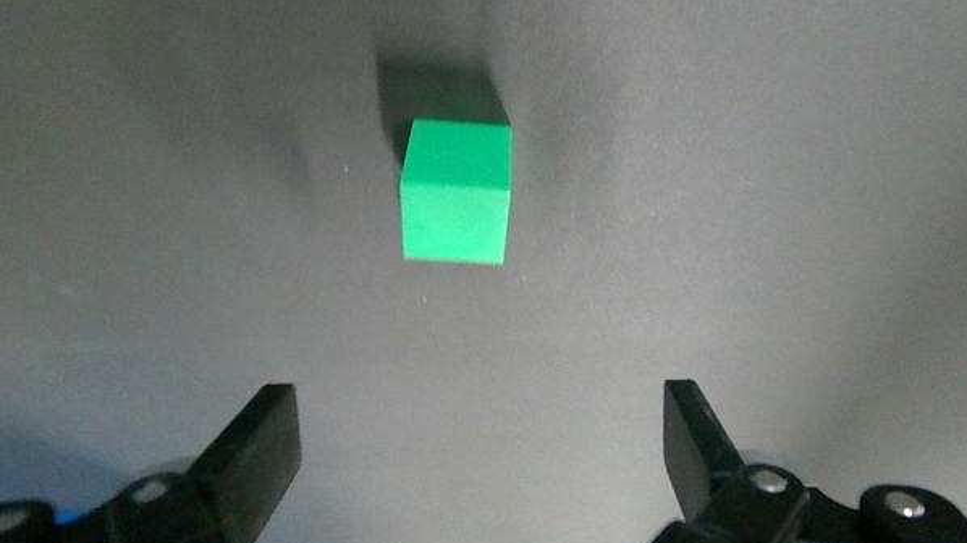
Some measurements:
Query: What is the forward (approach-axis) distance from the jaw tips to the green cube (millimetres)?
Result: 37
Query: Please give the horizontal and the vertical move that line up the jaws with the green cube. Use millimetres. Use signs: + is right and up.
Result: -11, 59
